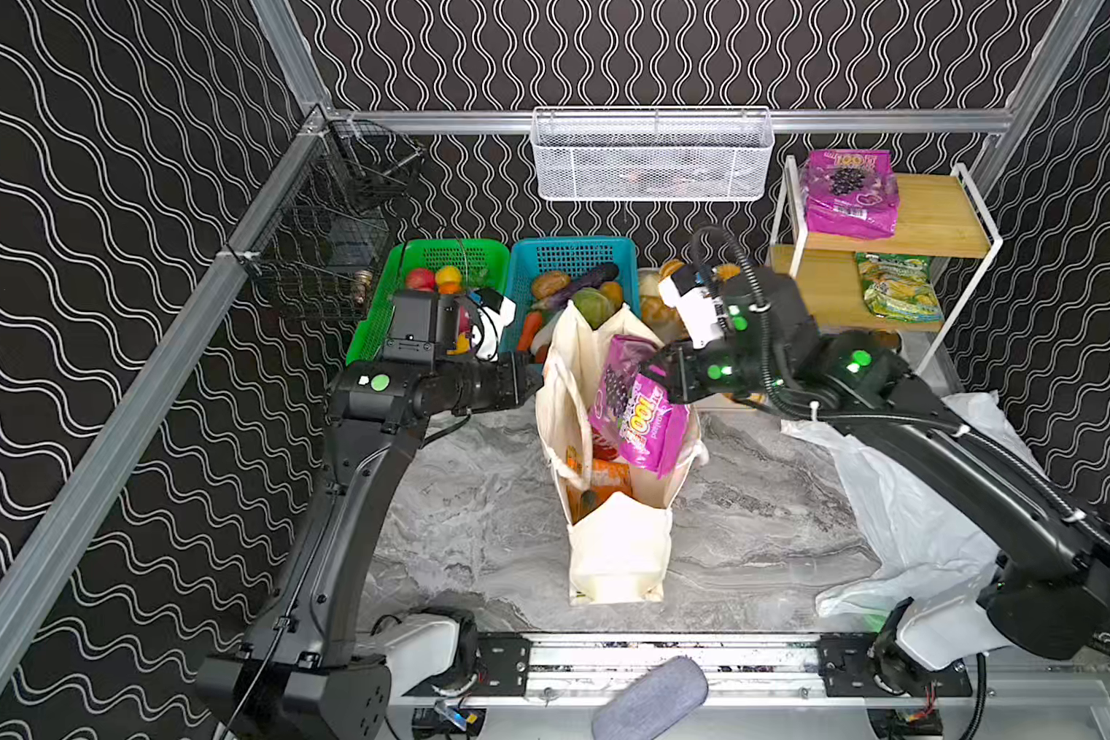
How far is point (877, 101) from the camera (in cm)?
94.7
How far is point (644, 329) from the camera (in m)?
0.79
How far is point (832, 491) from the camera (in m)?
0.93
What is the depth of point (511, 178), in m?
1.07
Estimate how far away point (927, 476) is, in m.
0.46
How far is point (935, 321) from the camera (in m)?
0.94
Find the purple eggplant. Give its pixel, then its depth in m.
(607, 272), 1.160 m
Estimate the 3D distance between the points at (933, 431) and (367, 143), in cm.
102.6
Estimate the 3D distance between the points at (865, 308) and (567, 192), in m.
0.56
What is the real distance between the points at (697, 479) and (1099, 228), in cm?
70.3
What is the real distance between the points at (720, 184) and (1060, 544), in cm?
68.0
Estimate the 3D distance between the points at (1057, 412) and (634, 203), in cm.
82.1
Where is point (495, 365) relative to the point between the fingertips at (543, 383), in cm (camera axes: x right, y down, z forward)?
-4.1, -2.7, -9.0
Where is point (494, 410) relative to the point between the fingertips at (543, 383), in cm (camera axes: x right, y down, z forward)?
-4.1, 2.4, -9.1
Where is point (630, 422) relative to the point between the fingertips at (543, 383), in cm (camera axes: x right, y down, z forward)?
11.5, 4.4, -5.2
